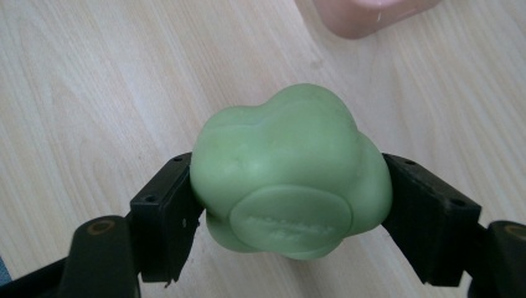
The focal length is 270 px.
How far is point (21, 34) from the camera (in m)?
0.158
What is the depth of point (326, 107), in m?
0.070
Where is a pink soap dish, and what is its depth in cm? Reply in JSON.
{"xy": [352, 18], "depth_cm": 14.5}
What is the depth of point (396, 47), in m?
0.167
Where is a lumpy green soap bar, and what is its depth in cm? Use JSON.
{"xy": [290, 180], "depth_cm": 6.8}
